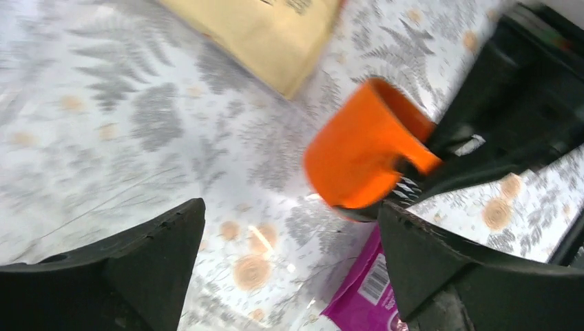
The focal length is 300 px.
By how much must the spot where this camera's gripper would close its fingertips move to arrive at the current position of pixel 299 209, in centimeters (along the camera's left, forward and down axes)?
(-0.9, 19.5, 2.8)

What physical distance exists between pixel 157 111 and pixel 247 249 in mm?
181

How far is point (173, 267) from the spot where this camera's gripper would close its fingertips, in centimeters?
6.0

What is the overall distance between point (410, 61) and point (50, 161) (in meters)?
0.41

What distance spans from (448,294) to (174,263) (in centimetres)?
9.4

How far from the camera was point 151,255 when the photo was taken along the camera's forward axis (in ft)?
0.31

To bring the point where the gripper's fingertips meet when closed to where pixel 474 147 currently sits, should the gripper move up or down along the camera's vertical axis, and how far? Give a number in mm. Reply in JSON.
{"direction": "up", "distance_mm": 31}

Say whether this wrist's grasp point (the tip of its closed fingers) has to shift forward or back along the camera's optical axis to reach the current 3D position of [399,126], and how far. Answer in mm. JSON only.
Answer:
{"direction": "forward", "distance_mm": 29}

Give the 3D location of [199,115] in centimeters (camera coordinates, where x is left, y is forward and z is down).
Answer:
(10.2, 32.1, -5.8)

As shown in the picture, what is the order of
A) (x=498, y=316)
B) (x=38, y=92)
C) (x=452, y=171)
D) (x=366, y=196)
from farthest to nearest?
(x=38, y=92), (x=366, y=196), (x=452, y=171), (x=498, y=316)

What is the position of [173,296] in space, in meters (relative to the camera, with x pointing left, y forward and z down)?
(0.046, 0.113, 0.049)

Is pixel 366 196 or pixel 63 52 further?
pixel 63 52

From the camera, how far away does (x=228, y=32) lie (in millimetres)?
298

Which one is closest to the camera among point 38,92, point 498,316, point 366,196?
point 498,316

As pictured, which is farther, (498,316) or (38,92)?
(38,92)

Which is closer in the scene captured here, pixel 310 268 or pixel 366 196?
pixel 366 196

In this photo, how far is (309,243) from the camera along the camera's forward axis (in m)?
0.35

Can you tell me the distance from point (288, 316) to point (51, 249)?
0.26 metres

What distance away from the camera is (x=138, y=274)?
8.7 cm

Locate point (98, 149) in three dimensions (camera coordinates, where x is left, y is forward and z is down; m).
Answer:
(0.203, 0.306, -0.020)

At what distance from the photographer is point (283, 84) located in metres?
0.32

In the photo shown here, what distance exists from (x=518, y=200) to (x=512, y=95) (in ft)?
1.07

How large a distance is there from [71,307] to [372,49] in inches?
14.31

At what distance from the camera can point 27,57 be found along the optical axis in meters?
0.29

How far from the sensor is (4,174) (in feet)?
0.96

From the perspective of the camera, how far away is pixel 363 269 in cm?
30.8

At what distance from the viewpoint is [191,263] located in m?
0.13
